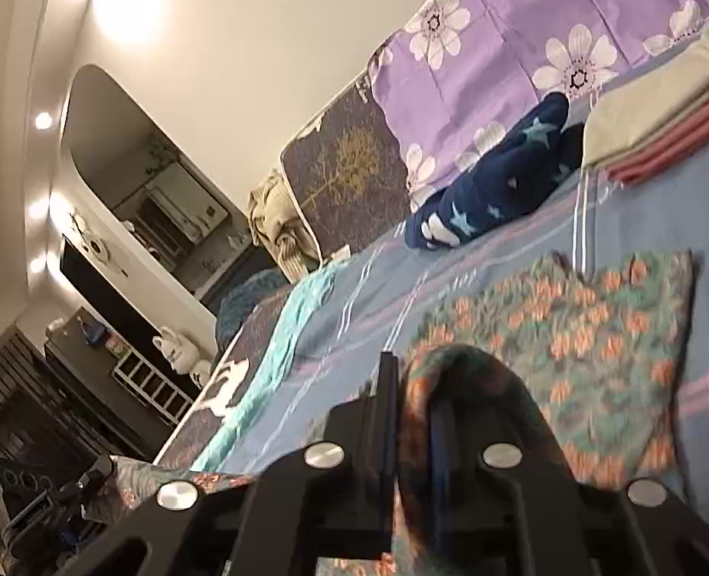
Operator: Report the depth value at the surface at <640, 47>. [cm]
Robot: 80
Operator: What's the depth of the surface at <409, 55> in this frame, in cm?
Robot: 127
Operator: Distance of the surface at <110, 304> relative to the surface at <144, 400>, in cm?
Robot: 105
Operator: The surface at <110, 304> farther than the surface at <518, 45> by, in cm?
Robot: 293
